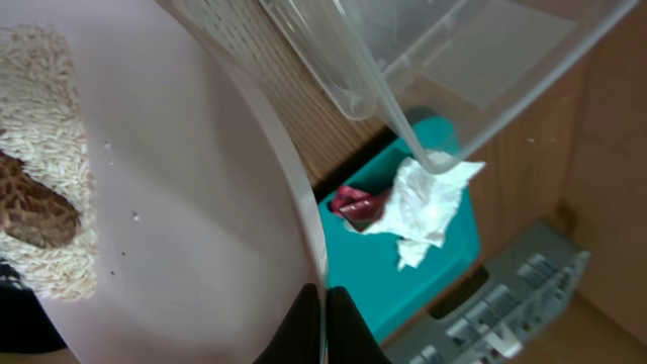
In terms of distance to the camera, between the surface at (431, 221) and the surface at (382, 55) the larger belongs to the surface at (431, 221).
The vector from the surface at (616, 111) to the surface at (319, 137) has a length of 441 mm.
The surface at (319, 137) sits 280 mm from the camera.
